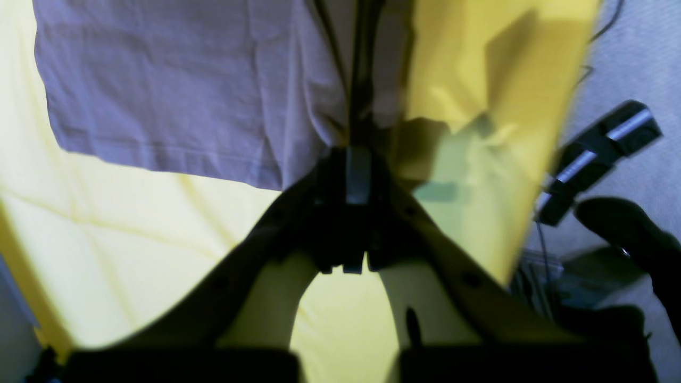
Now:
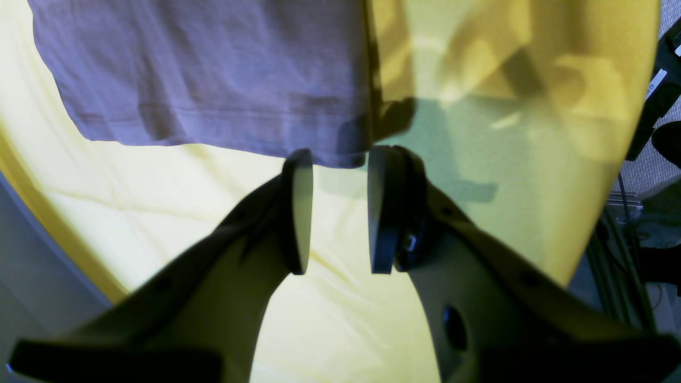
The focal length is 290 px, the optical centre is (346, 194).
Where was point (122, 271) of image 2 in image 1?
[56, 285]
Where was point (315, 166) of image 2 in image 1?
hidden
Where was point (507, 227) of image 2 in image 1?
hidden
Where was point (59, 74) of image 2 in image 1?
[52, 87]
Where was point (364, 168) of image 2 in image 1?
hidden
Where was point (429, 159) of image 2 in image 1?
hidden
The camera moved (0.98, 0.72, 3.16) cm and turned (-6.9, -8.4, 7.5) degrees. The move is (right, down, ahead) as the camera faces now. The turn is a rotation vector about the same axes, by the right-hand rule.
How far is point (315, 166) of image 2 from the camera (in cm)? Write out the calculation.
In image 1: hidden, so can't triangulate
Depth by eye ~ 18.1 cm
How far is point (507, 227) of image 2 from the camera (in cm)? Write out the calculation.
In image 1: hidden, so can't triangulate
Depth by eye ~ 15.6 cm
